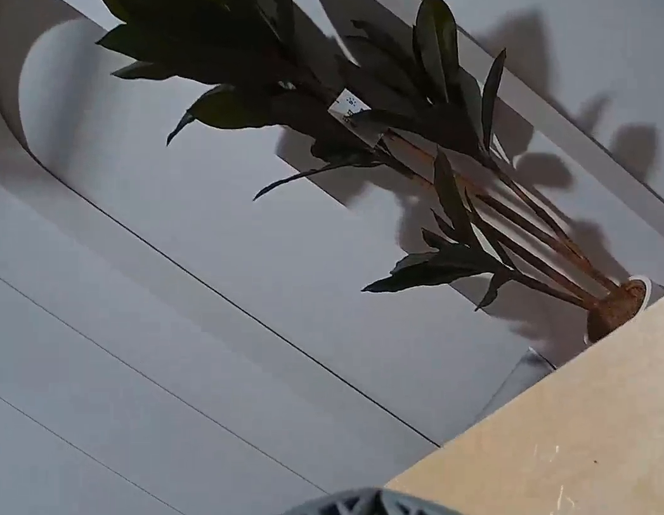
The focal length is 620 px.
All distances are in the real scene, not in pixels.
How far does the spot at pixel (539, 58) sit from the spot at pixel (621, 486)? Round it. 1.4 m.
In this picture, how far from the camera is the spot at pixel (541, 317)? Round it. 1.6 m.
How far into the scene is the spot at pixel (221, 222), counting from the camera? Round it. 2.1 m.
